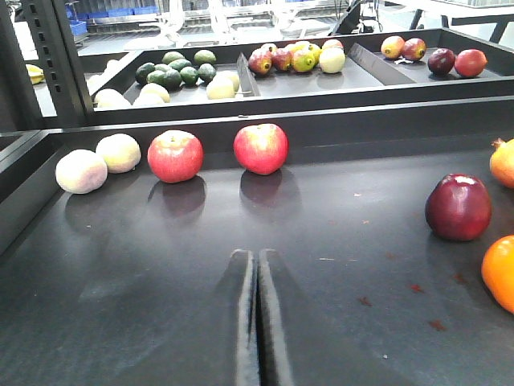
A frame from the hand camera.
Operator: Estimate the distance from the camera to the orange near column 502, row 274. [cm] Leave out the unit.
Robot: 40.9
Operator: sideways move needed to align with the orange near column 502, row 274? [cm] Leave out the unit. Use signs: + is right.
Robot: 25.5
